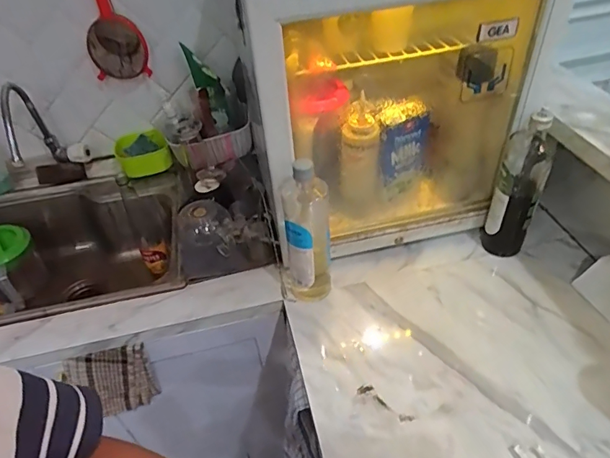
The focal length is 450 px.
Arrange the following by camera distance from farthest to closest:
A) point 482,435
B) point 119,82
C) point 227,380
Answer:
point 119,82 → point 227,380 → point 482,435

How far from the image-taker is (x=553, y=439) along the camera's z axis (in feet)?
1.953

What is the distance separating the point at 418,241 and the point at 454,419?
0.339m

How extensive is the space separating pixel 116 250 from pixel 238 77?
1.777 feet

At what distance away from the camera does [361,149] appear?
2.477 feet

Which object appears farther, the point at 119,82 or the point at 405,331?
the point at 119,82

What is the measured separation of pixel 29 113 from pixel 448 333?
3.449 feet

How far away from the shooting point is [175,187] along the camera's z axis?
107.4 centimetres

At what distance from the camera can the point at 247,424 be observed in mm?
1044

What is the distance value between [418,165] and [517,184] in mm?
177

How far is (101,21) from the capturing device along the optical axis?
3.253ft

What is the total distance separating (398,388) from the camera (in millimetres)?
656

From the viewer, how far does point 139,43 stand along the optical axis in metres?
0.997

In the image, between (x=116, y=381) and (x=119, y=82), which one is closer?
(x=116, y=381)

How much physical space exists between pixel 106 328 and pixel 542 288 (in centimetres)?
75.9

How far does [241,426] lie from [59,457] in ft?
2.517

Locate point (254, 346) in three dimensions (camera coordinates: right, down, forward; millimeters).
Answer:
(-99, 231, 880)

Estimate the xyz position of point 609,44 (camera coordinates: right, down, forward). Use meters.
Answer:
(0.845, -0.511, 1.240)

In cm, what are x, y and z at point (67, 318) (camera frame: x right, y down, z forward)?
(-42.4, 15.9, 80.0)

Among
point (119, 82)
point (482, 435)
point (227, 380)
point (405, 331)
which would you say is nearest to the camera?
point (482, 435)

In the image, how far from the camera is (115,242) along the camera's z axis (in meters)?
1.153

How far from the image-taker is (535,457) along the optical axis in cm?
57.1

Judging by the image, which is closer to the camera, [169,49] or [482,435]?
[482,435]
